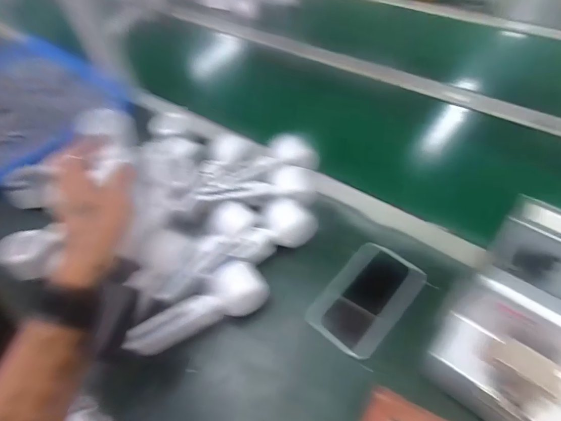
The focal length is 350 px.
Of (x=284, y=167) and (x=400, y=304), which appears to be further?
(x=284, y=167)

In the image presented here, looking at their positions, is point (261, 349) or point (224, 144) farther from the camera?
point (224, 144)

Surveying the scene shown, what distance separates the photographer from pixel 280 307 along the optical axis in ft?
1.459

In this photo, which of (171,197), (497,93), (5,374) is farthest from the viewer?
(497,93)

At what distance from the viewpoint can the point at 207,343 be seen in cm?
42.5

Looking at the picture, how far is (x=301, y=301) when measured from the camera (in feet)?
1.486

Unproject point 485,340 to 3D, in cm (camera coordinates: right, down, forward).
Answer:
(19.4, 12.3, 32.9)

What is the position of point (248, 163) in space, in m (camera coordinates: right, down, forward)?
(-0.051, -0.075, 0.552)

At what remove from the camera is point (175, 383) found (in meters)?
0.408

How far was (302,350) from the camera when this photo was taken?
0.412 m

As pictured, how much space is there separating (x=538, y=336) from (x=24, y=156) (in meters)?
0.822

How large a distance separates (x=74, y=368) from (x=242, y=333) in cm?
18.1

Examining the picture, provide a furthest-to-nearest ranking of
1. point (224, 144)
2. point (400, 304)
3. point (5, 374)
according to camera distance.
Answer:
point (224, 144) → point (400, 304) → point (5, 374)

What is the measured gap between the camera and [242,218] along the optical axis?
0.481 meters

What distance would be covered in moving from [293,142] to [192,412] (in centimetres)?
39.9

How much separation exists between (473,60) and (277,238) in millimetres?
1288

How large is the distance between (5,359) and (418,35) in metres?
1.575

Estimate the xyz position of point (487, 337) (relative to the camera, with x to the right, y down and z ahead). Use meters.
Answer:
(0.195, 0.120, 0.329)

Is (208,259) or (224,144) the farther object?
(224,144)

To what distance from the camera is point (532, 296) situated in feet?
0.971

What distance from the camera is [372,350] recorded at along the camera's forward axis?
0.409 metres

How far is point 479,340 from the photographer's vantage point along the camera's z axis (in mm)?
331

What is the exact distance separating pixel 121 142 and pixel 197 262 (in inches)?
8.86
